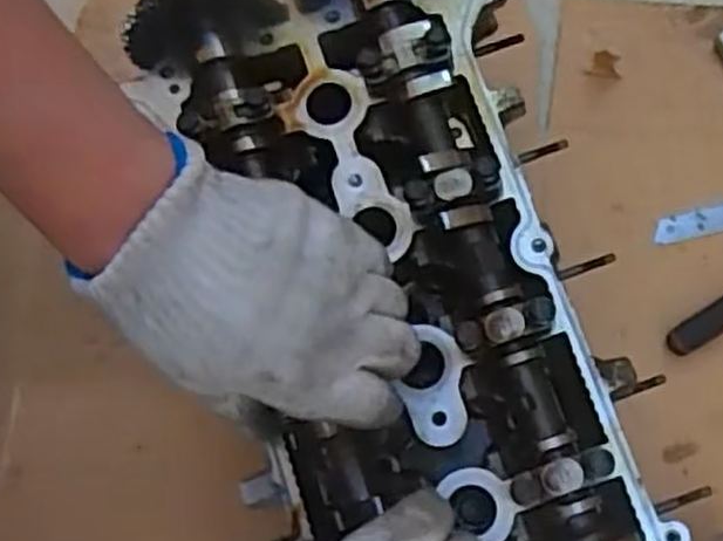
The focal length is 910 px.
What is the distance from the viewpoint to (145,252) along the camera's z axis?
0.340 metres

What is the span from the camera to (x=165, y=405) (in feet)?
1.908

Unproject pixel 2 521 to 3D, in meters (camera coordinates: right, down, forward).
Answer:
(-0.218, 0.155, 0.580)

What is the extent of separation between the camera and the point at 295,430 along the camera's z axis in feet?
1.470

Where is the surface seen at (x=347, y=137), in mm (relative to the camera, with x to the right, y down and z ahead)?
(-6, -71, 494)

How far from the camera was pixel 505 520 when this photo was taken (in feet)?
1.413

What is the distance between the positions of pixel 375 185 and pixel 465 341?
10.6 centimetres

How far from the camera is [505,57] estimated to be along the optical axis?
56.5 centimetres

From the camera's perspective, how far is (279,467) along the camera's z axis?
451 mm

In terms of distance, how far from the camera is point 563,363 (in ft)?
1.496

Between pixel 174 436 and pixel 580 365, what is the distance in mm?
267

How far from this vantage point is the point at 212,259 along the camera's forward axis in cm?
34.8

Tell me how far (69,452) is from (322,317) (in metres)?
0.303

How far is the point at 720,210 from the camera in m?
0.586

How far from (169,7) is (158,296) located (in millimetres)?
205

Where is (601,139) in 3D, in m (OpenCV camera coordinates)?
(0.165, -0.089, 0.608)

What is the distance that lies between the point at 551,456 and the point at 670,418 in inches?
7.00
